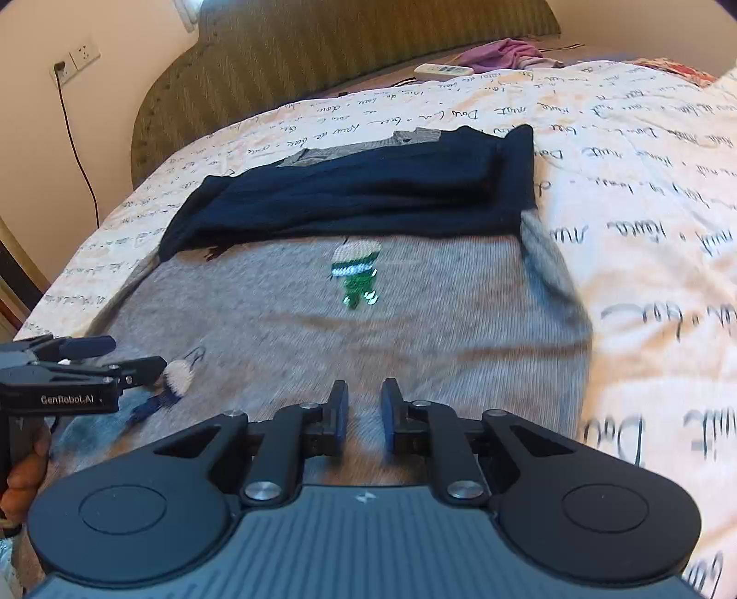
(1) How far apart, point to point, are the surface at (83, 225) and the surface at (575, 242)? Measure in cm.
Solution: 120.2
(2) camera distance: the surface at (527, 230) less than the purple cloth at (498, 53)?
Solution: Yep
(3) Guess how far the remote control at (441, 70) is from the lens. Measure in cm.
Solution: 69.8
(4) What's the spatial distance between the purple cloth at (498, 53) and the remote control at (441, 70)? Measure in cm.
Solution: 15.9
(5) quick check: the surface at (575, 242) or the surface at (83, 225) closer to cam?
Solution: surface at (575, 242)
(6) What distance separates the surface at (510, 266) from the camera? Measure in cm.
Solution: 18.5
(7) Which is nearer to the camera, would you say: the surface at (482, 357) or the surface at (588, 163)?
Solution: surface at (482, 357)
